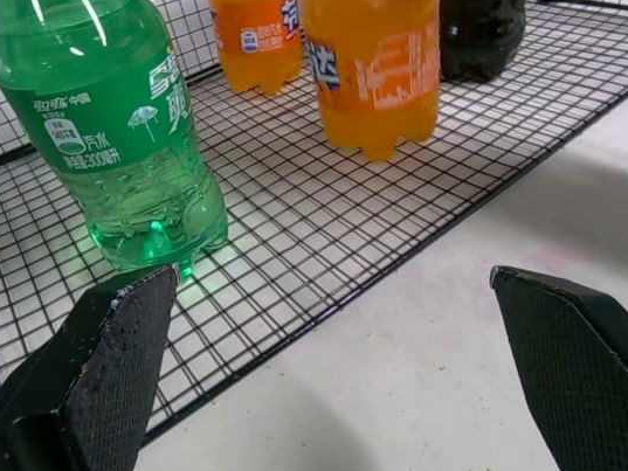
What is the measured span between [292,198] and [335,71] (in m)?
0.072

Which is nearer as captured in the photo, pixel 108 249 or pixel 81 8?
pixel 81 8

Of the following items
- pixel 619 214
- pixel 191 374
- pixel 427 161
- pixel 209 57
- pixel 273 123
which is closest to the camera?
pixel 191 374

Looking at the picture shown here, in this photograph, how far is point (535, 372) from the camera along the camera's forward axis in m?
0.089

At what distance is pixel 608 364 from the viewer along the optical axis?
0.067 metres

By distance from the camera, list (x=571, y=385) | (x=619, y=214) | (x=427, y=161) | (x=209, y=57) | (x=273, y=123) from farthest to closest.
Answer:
(x=209, y=57) → (x=273, y=123) → (x=427, y=161) → (x=619, y=214) → (x=571, y=385)

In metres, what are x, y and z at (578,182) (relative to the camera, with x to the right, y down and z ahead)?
(0.133, -0.026, 0.237)

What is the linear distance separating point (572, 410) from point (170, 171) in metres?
0.160

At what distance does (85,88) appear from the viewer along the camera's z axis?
0.152m

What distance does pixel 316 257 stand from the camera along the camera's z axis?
0.727 feet

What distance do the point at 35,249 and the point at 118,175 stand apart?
0.395ft

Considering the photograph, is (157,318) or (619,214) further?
(619,214)

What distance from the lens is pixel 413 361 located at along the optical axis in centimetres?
17.2

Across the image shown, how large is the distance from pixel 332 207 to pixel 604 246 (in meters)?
0.126

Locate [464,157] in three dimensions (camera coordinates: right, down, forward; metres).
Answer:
(0.085, -0.044, 0.266)

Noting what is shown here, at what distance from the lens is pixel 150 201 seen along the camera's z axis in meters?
0.189

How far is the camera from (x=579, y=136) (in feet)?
0.874

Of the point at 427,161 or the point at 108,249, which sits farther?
the point at 427,161

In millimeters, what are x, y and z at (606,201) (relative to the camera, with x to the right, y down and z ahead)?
(139, -16, 224)

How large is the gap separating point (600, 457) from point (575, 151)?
227 millimetres

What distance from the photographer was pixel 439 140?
28.2cm

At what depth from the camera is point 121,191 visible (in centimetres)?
18.0

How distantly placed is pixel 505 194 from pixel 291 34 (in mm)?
188
